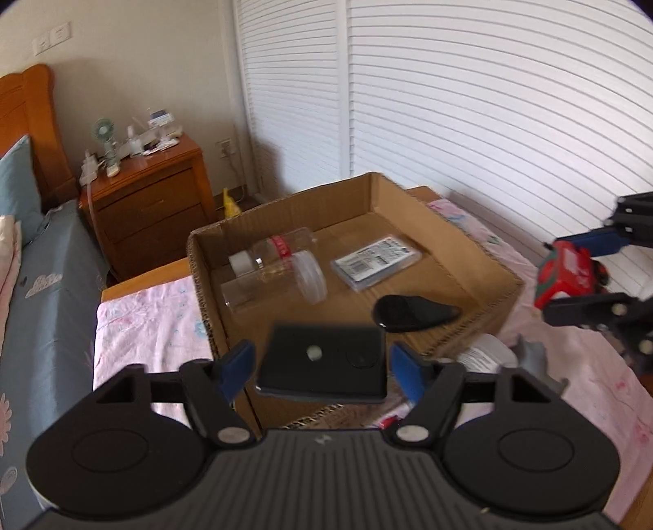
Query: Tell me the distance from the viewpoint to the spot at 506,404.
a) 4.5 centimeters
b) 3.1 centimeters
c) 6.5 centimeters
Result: c)
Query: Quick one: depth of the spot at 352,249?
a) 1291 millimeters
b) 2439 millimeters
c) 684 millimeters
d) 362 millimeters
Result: d)
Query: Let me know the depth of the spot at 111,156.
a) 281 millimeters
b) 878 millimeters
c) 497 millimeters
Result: b)
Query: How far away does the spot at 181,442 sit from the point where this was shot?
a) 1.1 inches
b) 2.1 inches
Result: b)
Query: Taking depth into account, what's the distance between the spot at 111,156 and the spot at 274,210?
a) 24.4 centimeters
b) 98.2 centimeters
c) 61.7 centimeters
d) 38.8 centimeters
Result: b)
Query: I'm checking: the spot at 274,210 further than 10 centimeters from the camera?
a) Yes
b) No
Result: a)
